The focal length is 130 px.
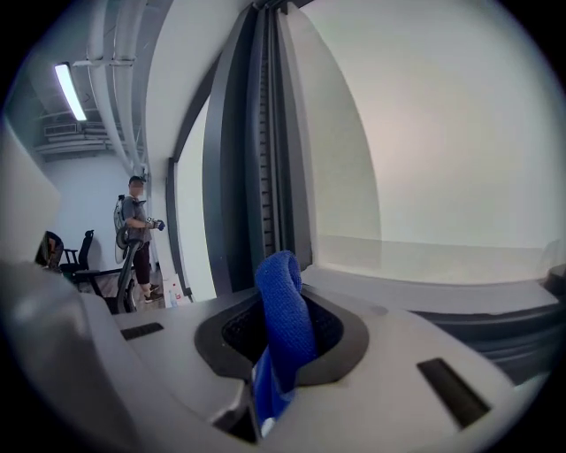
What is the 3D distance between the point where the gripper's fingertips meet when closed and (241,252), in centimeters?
6.4

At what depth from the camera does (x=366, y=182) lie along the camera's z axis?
138mm

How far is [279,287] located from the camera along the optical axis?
0.078m

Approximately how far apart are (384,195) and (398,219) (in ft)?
0.103

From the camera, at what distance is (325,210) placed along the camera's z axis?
0.175 metres

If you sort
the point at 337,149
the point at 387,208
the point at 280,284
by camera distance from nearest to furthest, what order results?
the point at 280,284, the point at 387,208, the point at 337,149

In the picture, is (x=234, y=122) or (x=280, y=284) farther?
(x=234, y=122)

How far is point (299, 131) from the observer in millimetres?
166

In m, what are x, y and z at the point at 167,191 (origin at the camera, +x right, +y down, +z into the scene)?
(-1.469, -0.392, 1.334)

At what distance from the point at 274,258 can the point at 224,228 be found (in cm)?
7.7

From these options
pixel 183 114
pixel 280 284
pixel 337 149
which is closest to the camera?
pixel 280 284

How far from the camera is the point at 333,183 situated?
0.165 metres

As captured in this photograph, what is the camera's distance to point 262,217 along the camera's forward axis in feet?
0.437

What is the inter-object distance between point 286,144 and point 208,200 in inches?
4.87

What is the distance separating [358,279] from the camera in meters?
0.141

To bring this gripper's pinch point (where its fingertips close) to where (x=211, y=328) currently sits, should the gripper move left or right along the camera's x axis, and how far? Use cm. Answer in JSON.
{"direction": "left", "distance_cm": 2.9}

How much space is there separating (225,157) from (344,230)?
168mm

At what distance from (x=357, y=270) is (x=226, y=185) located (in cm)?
18.8

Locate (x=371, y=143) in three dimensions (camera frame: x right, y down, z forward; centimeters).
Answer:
(10.2, -9.3, 12.7)

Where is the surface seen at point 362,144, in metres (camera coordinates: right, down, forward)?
(0.093, -0.094, 0.134)

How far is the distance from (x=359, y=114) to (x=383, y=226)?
0.463ft

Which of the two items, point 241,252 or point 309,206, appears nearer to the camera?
point 241,252

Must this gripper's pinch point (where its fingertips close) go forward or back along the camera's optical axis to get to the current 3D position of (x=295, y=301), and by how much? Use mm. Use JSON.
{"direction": "back", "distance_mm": 33}

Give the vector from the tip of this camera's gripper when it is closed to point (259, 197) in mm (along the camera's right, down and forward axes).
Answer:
(-19, -78, 26)

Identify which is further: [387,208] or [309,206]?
[309,206]

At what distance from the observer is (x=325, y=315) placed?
0.222 ft

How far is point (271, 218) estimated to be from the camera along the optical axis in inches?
5.71
